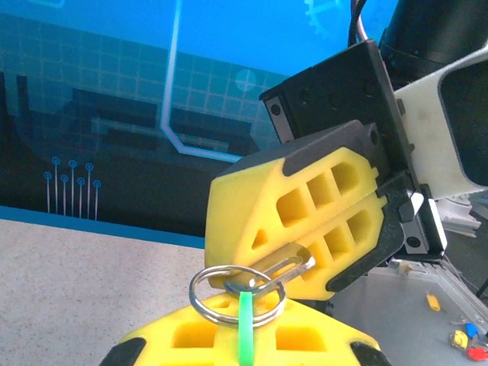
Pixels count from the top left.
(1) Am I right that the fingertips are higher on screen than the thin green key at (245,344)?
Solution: Yes
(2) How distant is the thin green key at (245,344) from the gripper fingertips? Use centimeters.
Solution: About 3.2 cm
